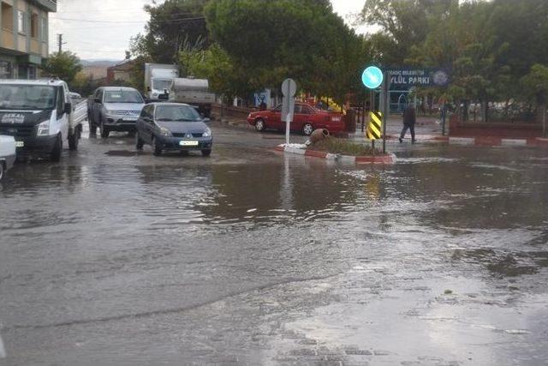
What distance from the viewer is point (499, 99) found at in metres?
37.8

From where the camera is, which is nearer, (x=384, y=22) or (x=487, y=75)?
(x=487, y=75)

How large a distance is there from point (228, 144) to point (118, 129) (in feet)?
13.9

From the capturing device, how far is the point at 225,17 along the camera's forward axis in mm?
40312

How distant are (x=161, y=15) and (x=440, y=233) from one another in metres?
70.8

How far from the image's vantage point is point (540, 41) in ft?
126

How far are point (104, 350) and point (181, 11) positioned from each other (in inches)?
2902

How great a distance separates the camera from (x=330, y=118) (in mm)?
36781

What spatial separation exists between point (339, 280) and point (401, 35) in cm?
6110

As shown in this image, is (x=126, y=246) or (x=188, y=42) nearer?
(x=126, y=246)

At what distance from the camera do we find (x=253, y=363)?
5.39m

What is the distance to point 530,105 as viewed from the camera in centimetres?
3744

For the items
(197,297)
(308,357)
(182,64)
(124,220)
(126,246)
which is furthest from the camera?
(182,64)

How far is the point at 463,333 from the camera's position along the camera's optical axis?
20.3 feet

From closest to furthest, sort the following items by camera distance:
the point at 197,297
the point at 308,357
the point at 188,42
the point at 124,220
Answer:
the point at 308,357
the point at 197,297
the point at 124,220
the point at 188,42

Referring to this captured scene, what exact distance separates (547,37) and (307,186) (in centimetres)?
2647

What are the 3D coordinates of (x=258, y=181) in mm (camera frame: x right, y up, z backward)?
(-345, 37, -16609)

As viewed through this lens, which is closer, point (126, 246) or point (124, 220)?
point (126, 246)

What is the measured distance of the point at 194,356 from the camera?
5.51 m

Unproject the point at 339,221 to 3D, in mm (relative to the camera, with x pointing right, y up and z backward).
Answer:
(981, -577, -11430)

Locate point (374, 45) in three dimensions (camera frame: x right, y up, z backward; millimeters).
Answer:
(7953, 10830, -60344)

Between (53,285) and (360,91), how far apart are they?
107ft

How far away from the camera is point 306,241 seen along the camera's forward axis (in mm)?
9828
